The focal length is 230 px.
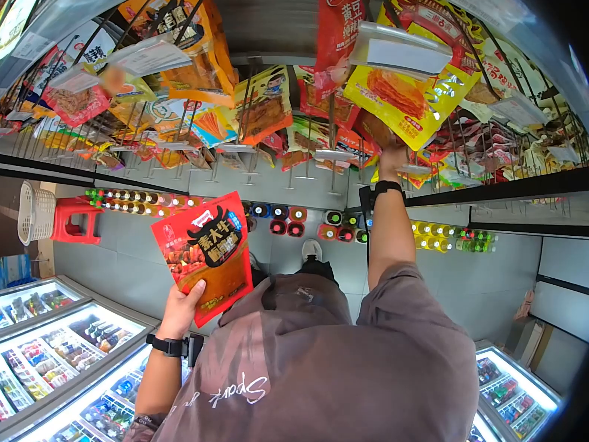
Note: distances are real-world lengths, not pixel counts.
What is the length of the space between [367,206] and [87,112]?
2.534ft

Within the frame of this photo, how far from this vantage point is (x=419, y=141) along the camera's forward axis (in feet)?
1.176

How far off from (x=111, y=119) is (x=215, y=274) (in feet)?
2.634

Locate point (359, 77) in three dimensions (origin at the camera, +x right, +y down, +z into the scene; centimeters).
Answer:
(12.4, -25.0, 33.9)

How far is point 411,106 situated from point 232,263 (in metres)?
0.451

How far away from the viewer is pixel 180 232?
36.1 centimetres

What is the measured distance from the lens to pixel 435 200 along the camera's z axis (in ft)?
1.499

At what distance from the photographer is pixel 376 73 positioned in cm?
30.9

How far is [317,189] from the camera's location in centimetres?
125.3

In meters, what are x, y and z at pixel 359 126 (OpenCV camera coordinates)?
(0.212, -0.292, 0.657)

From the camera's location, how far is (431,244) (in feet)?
4.085

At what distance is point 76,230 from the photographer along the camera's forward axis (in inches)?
55.07

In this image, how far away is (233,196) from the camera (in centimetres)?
41.9

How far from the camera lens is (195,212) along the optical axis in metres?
0.372

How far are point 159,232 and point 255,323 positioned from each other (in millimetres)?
217

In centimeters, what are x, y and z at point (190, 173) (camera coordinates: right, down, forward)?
(-60.0, -27.6, 121.4)

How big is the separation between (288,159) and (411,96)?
0.896m

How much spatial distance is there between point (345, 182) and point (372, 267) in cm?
91.2
